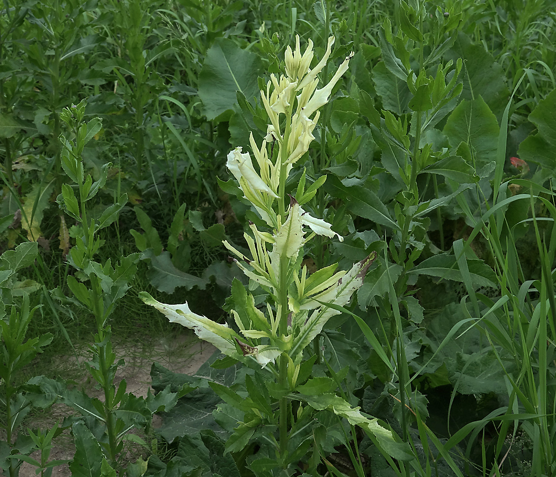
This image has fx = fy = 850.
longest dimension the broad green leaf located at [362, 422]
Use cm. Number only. 17.5
